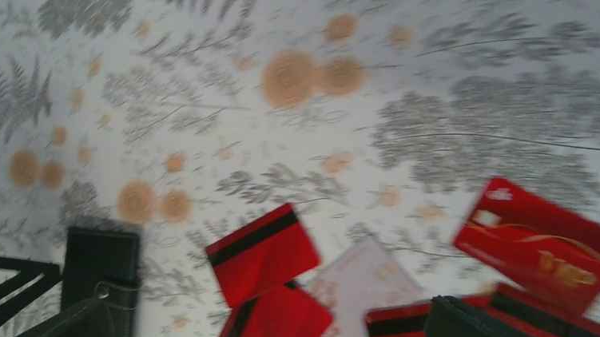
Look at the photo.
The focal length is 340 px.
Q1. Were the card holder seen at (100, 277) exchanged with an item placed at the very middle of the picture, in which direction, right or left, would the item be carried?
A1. Left

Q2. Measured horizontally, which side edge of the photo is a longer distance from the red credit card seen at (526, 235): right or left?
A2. Left

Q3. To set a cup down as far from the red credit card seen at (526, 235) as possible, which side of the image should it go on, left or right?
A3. Left

